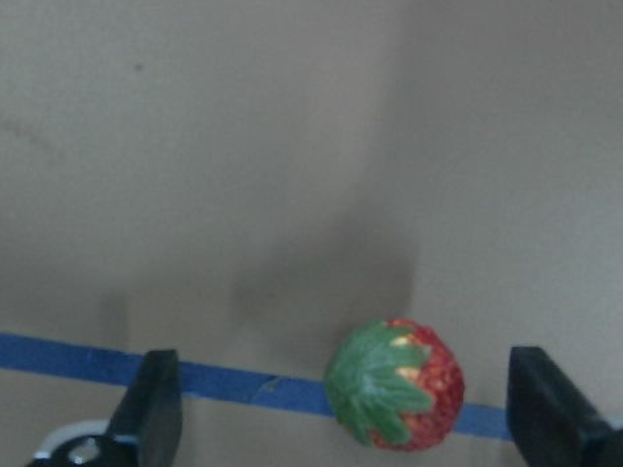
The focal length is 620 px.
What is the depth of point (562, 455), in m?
0.11
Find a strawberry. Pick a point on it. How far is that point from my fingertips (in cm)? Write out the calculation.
Where the fingertips would meet: at (342, 372), depth ≈ 15.9 cm
Strawberry: at (395, 381), depth ≈ 13.7 cm
Ahead = object depth − fingertip depth = 13.7 − 15.9 = -2.2 cm
Right of the fingertips ≈ 1.0 cm
Down from the fingertips ≈ -0.3 cm
Distance = √(ahead² + right² + down²) = √((-2.2)² + 1.0² + (-0.3)²) = 2.4 cm
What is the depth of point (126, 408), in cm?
12.1
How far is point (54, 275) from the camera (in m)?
0.15
